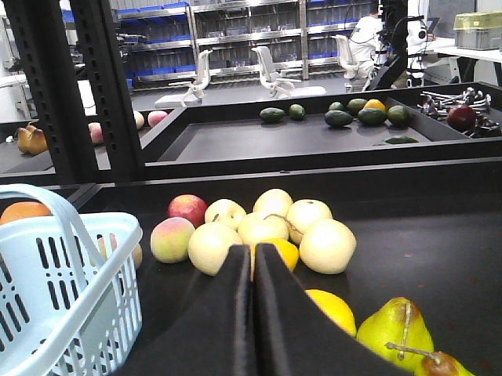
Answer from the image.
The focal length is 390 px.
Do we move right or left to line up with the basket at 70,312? Pretty sure it's left.
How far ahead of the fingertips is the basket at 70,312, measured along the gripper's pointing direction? That'd be 160 millimetres.
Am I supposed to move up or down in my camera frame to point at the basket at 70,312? The gripper should go down.
